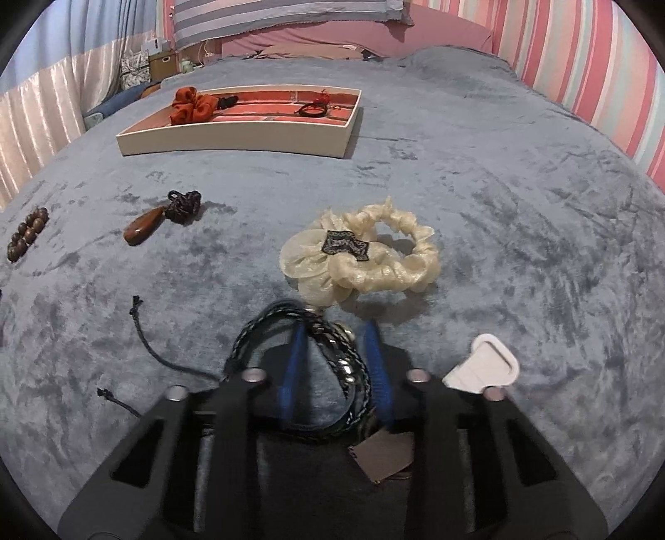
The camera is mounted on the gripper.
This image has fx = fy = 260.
> If a ripple spread out evenly in all directions from the camera, which object would it pass second, the brown pendant or the red scrunchie @ <195, 107>?
A: the red scrunchie B: the brown pendant
A
> Could the gripper sweep through the whole right half of the photo and hit the red scrunchie @ <195, 107>?
A: no B: yes
A
> Suppose the brown pendant and the cream scrunchie @ <326, 278> trade spots. Would the brown pendant then be the one farther left in the image?
A: no B: yes
A
> Suppose I flip the picture like a mirror. Where does the cream scrunchie @ <326, 278> land relative to the brown pendant: right or left?
A: left B: right
A
> Using top-left origin pixel coordinates, which of the brown pendant or the red scrunchie @ <195, 107> has the minimum vertical coordinate?
A: the brown pendant B: the red scrunchie
B
